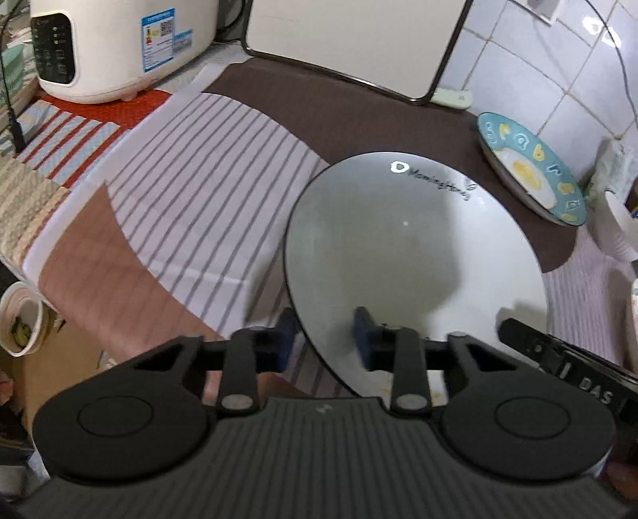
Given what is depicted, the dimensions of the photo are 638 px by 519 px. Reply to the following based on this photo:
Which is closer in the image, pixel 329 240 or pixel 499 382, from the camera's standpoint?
pixel 499 382

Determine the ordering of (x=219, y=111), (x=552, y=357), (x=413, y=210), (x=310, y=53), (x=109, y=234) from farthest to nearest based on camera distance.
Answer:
(x=310, y=53) > (x=219, y=111) > (x=413, y=210) > (x=109, y=234) > (x=552, y=357)

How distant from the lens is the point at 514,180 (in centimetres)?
26.4

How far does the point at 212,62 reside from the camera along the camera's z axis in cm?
31.5

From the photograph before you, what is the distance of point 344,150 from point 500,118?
0.911 feet

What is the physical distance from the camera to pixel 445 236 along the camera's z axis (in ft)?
0.73

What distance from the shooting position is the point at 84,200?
0.18 meters

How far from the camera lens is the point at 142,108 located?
0.824ft

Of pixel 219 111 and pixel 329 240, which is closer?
pixel 329 240

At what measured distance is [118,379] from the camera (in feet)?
0.20

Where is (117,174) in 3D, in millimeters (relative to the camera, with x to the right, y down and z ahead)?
(-172, -67, 199)

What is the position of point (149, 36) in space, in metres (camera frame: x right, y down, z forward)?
(-0.178, -0.223, 0.204)

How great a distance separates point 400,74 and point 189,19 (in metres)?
0.27

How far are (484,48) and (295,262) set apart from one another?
0.41m

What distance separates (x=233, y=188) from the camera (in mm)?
215

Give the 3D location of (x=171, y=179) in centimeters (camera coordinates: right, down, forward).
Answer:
(-12.0, -6.0, 20.8)

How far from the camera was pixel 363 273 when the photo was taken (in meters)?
0.20

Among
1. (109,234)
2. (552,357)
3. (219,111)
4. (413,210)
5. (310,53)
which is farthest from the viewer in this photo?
(310,53)

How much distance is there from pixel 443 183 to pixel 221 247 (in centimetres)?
17.9

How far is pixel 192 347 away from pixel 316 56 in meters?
0.38

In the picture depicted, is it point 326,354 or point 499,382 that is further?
point 326,354

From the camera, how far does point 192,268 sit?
176 mm

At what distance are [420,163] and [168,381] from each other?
0.23m
